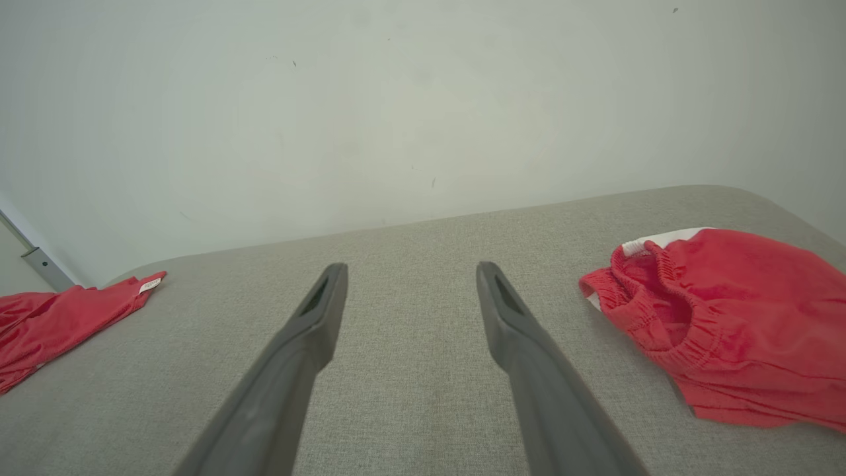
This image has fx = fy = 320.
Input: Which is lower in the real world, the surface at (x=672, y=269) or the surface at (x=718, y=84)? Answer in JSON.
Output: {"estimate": "surface at (x=672, y=269)"}
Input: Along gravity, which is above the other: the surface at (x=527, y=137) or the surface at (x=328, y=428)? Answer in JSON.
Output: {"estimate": "surface at (x=527, y=137)"}
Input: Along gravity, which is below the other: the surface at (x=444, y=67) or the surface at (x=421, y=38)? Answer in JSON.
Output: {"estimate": "surface at (x=444, y=67)"}
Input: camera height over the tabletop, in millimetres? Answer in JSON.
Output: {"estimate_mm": 220}
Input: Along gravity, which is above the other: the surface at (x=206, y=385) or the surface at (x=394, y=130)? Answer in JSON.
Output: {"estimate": "surface at (x=394, y=130)"}
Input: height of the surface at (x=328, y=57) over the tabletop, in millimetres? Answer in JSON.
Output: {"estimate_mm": 212}
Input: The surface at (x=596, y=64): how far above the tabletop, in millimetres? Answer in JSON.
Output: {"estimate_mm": 124}
